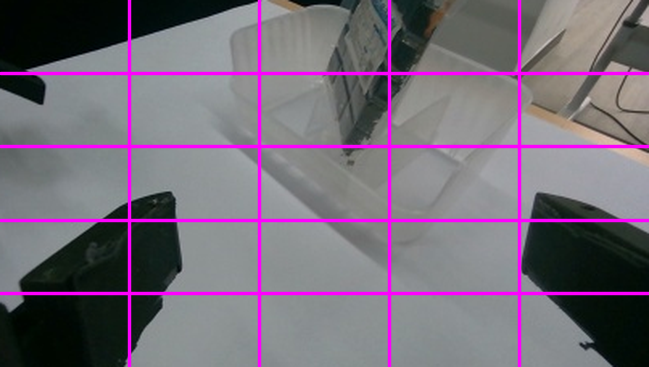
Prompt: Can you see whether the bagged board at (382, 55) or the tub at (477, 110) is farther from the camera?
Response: tub

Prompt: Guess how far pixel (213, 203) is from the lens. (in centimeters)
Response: 29.8

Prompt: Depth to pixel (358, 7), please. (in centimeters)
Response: 31.0

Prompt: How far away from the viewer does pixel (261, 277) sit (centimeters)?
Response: 25.4

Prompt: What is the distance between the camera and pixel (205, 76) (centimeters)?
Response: 43.0

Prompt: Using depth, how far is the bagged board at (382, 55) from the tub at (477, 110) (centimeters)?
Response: 11.2

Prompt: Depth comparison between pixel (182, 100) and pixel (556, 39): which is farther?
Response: pixel (556, 39)

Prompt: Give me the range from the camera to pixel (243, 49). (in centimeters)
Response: 32.7

